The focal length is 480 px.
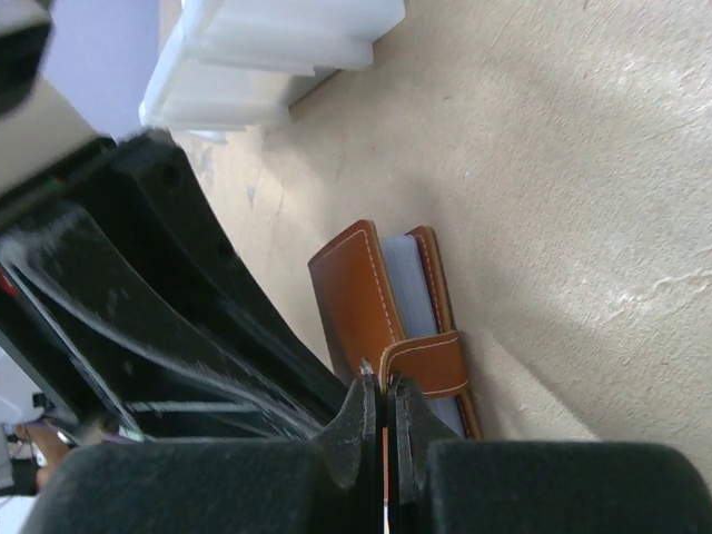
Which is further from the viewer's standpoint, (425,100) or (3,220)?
(425,100)

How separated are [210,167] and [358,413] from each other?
39.1 cm

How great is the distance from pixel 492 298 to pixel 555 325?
2.6 centimetres

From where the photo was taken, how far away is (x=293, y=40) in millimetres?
185

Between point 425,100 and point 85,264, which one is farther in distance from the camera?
point 425,100

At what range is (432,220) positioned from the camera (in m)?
0.185

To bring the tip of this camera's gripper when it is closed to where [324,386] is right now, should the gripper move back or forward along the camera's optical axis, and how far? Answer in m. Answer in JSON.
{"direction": "forward", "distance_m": 0.031}

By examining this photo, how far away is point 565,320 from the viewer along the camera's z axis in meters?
0.137

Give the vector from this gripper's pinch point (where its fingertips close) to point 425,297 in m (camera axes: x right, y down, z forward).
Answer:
(0.016, -0.017, 0.032)

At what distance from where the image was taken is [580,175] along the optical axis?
0.420 ft

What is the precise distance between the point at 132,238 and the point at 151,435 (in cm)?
7.8

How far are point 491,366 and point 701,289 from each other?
7.5 cm

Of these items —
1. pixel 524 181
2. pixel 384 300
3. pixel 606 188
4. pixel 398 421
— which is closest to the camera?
pixel 398 421

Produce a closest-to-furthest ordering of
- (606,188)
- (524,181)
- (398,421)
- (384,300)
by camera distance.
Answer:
1. (398,421)
2. (606,188)
3. (524,181)
4. (384,300)

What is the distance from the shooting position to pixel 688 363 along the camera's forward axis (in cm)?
10.8

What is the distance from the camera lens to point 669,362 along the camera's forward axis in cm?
11.2

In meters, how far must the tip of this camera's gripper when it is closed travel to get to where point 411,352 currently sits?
0.015

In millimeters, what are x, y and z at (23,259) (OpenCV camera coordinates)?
(-83, -2, 127)

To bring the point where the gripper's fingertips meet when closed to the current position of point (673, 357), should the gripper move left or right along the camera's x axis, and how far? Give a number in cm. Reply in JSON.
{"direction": "right", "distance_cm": 6.7}

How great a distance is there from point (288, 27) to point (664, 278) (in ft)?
0.497

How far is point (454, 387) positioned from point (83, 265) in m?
0.120

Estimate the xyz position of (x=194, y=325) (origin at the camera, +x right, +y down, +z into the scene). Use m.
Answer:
(-0.055, 0.020, 0.169)

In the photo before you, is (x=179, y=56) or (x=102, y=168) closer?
(x=102, y=168)

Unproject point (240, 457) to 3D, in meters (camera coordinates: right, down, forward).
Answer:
(-0.008, 0.013, 0.034)

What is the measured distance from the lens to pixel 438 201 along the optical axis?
180 mm

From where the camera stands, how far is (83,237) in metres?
0.136

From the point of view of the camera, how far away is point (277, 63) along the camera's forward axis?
7.53 inches
